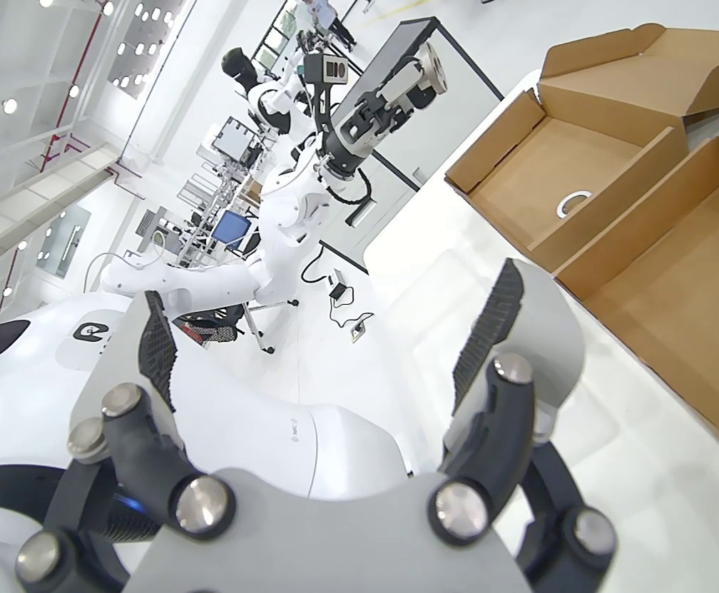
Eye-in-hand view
foreground pick, the spot at pixel 433,250 vs the spot at pixel 162,456: the spot at pixel 162,456
nearer of the spot at pixel 320,335 and the spot at pixel 16,68: the spot at pixel 320,335
Euclidean distance the spot at pixel 433,250 to the spot at pixel 308,570: 0.72 metres
the spot at pixel 390,183 distance from viewpoint: 1.10 metres
camera depth of the spot at pixel 308,570: 0.05 metres
the spot at pixel 21,287 depth estimate: 5.27 metres
the spot at pixel 390,183 distance from the spot at pixel 21,287: 7.20 metres
the spot at pixel 162,456 / the spot at pixel 16,68 distance: 6.65 metres
